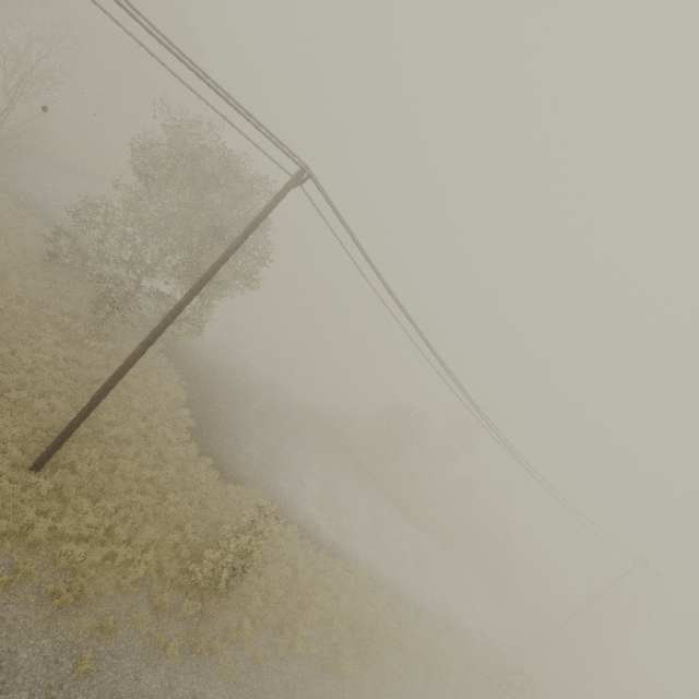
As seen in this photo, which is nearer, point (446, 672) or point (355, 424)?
point (446, 672)

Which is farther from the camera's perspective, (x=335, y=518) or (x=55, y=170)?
(x=55, y=170)

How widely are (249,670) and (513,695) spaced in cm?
1701

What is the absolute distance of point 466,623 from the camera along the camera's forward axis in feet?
83.0

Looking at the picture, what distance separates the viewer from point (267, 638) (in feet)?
41.3

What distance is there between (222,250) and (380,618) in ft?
66.6

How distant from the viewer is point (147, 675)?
30.5ft

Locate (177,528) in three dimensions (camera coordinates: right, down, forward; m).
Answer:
(-6.54, 6.79, 13.29)

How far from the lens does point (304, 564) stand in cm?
1634

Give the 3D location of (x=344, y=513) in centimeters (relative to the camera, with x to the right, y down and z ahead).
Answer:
(-33, 1113, 2366)

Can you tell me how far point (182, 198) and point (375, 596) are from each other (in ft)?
73.5

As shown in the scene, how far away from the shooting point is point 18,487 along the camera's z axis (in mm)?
10086

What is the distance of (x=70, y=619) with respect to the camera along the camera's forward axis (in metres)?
8.93

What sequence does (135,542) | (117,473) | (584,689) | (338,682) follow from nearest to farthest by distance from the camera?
(135,542), (117,473), (338,682), (584,689)

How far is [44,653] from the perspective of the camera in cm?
815

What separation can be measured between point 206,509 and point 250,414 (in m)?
9.26

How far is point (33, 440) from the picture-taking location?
1149cm

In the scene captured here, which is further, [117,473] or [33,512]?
[117,473]

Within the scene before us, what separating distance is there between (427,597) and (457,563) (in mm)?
9986

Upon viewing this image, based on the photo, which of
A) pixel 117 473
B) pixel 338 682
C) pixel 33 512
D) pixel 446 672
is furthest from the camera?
pixel 446 672

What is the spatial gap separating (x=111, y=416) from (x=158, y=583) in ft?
21.5
